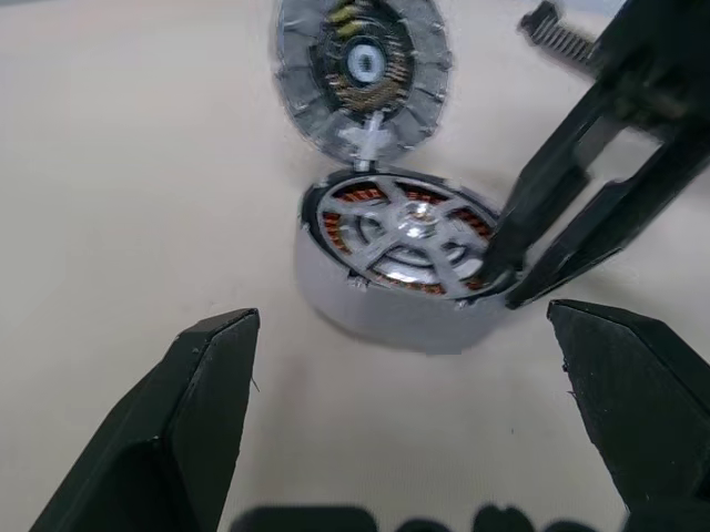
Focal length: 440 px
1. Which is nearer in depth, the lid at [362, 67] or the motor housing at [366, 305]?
motor housing
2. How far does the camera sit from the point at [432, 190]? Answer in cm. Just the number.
19
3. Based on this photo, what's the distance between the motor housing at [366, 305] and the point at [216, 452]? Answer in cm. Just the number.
8
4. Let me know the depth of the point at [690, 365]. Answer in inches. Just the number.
3
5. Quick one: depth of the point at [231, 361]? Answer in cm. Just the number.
8
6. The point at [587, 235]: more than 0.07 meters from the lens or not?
Yes.
